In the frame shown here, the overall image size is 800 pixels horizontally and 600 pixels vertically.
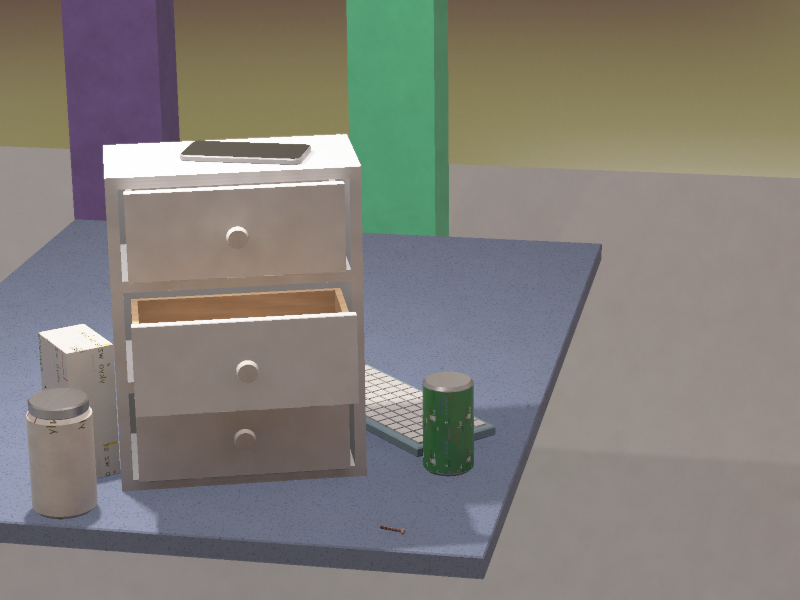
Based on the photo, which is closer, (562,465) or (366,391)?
(366,391)

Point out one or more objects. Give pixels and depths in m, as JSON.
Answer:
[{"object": "can", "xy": [448, 423], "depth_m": 2.793}, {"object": "jar", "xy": [61, 453], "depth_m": 2.675}]

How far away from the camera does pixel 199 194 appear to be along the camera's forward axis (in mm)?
2666

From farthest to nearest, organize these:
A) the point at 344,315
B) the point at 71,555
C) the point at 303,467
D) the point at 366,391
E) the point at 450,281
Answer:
the point at 71,555, the point at 450,281, the point at 366,391, the point at 303,467, the point at 344,315

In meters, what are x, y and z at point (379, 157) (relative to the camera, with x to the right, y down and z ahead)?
(-0.045, -0.315, 4.860)

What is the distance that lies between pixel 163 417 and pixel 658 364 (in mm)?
2912

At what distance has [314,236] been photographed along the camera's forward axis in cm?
270.3

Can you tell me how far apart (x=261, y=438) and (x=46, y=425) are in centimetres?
27.9

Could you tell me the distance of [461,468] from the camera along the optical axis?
110.93 inches

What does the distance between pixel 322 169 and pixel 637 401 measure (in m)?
2.691

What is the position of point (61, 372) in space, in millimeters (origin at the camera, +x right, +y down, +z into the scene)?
(-429, 92, 2781)

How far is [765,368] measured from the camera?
5469mm

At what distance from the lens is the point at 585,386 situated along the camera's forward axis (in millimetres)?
5366

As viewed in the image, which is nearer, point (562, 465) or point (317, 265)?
point (317, 265)

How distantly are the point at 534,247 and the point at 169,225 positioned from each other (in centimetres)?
119.3

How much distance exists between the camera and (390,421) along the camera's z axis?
9.702 ft

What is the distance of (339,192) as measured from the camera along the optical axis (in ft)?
8.823

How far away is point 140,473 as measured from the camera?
277.1 centimetres
